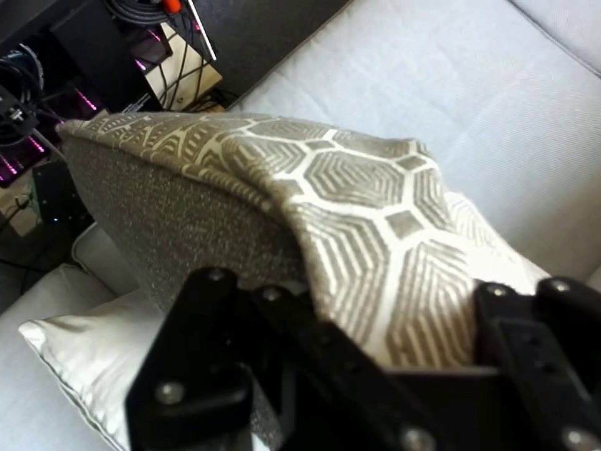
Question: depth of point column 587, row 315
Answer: About 11.6 centimeters.

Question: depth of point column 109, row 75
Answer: About 67.6 centimeters.

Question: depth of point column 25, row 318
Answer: About 61.0 centimeters.

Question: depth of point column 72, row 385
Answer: About 48.3 centimeters.

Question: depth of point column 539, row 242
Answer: About 71.1 centimeters.

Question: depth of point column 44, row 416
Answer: About 57.1 centimeters.

